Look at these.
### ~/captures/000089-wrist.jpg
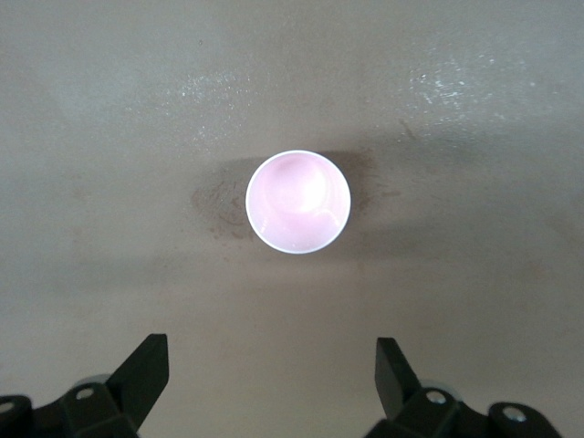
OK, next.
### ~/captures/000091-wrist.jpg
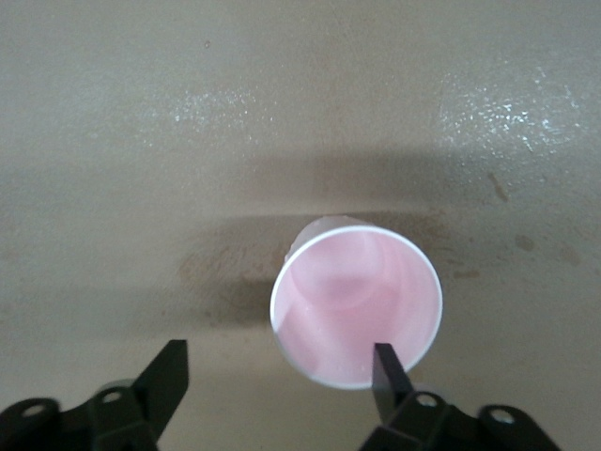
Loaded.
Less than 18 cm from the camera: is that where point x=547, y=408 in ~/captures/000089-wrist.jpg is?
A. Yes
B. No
B
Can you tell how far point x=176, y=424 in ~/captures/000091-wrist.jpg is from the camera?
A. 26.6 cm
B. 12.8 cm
A
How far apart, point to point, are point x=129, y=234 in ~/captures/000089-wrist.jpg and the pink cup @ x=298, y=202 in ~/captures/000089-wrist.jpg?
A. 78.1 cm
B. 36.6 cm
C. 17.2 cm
C
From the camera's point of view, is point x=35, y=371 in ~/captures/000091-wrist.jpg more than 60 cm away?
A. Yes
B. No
B
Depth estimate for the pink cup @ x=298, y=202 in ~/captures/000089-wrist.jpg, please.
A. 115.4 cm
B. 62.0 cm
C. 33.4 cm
C
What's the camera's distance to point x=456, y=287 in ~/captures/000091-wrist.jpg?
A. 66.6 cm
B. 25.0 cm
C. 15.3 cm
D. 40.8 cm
B
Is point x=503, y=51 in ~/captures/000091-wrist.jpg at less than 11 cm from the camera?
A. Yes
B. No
B
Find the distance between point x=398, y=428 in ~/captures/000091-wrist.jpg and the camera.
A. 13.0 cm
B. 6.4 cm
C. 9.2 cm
C
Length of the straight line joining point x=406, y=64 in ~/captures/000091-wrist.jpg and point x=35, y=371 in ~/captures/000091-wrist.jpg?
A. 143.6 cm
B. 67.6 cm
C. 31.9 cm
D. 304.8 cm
C
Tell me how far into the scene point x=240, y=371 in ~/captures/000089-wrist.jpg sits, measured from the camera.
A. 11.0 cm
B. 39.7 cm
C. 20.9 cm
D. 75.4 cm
B
